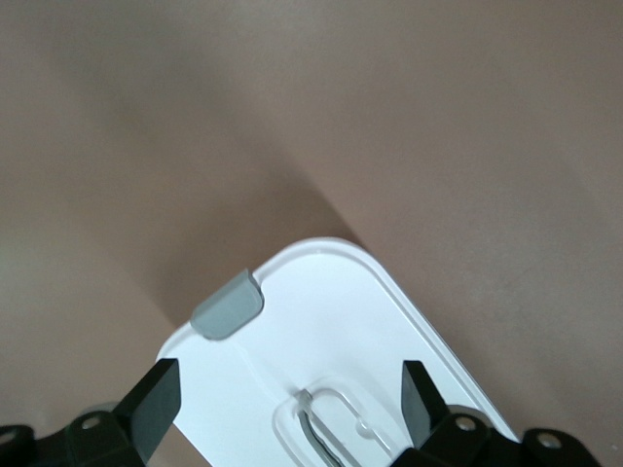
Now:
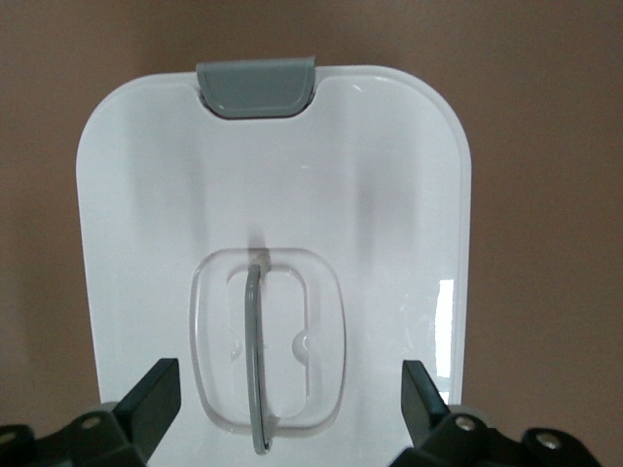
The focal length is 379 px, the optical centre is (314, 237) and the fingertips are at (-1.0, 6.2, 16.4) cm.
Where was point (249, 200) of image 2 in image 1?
[273, 371]
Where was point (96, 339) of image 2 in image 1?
out of view
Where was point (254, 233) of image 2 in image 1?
[289, 387]
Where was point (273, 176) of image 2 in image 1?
[275, 350]
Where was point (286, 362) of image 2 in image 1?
[361, 444]
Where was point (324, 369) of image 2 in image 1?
[388, 432]
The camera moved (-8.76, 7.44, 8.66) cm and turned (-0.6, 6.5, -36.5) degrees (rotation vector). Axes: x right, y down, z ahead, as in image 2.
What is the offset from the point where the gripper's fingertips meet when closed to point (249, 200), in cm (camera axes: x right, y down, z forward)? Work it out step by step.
In image 1: (273, 371)
Lens distortion: small
With the camera's turn undone = (273, 371) rotated by (0.6, -6.5, 36.5) degrees = (159, 305)
Parallax in y = 305 - 200 = 105 px
Pixels from centre = 305 - 237 = 68 px
Depth = (focal length * move down - pixels from centre * move ahead) / parallax = (379 * 7.44 - 68 * 8.66) / 105 = (2819.76 - 588.88) / 105 = 2230.88 / 105 = 21.2 cm
Right of the camera = (x - centre x) * depth / focal length = (249 - 314) * 21.2 / 379 = -3.6 cm
Down from the camera = (y - centre y) * depth / focal length = (200 - 237) * 21.2 / 379 = -2.1 cm
Offset = (right, down, depth) - fingertips = (-3.6, -2.1, 21.2) - (-1.0, 6.2, 16.4) = (-2.6, -8.3, 4.8) cm
Between the fingers? no
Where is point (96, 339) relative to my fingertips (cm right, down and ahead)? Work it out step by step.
In image 1: out of view, so can't triangulate
Estimated depth ~ 24.0 cm
Right of the camera ~ -14.0 cm
Down from the camera ~ 6.5 cm
Offset = (right, down, depth) - fingertips = (-14.0, 6.5, 24.0) - (-1.0, 6.2, 16.4) = (-13.0, 0.3, 7.6) cm
Between the fingers? no
